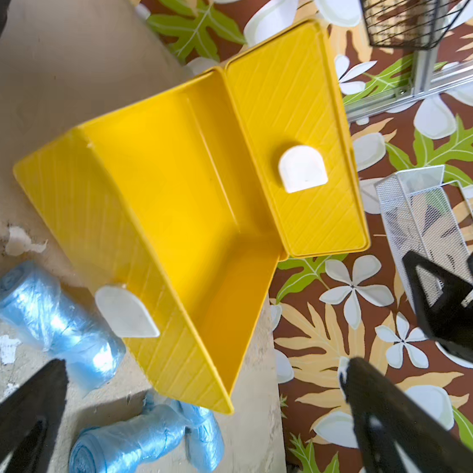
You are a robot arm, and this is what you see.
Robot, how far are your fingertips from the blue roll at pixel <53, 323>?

Approx. 0.144m

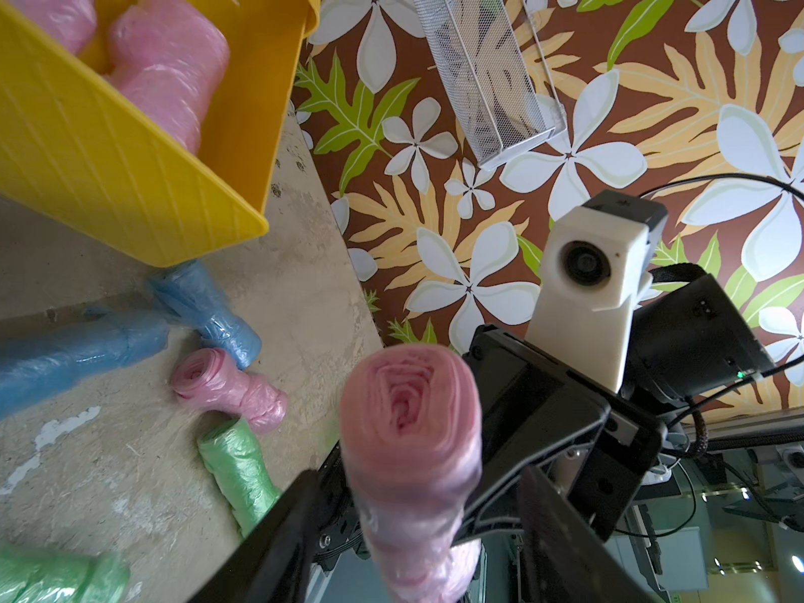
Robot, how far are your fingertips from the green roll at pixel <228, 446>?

Approx. 0.259m

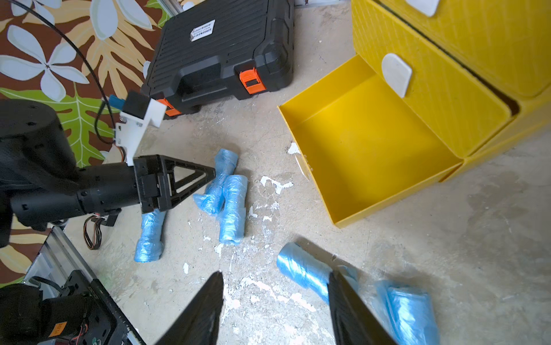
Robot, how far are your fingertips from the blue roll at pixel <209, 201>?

Approx. 0.259m

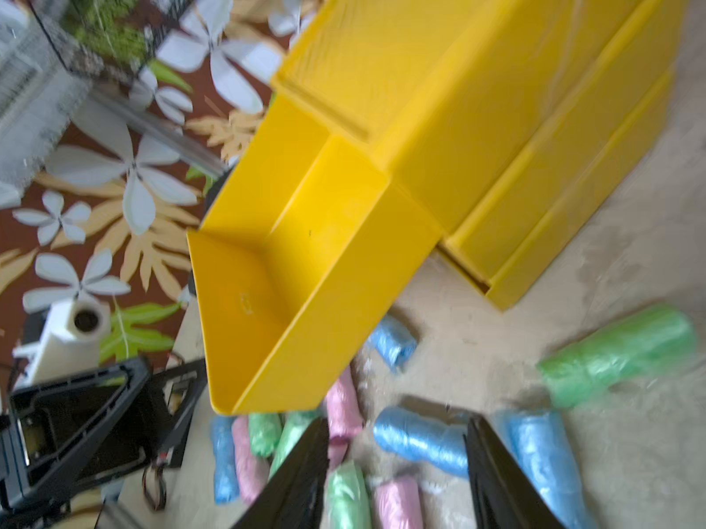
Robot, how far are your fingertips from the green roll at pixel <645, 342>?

Approx. 0.203m

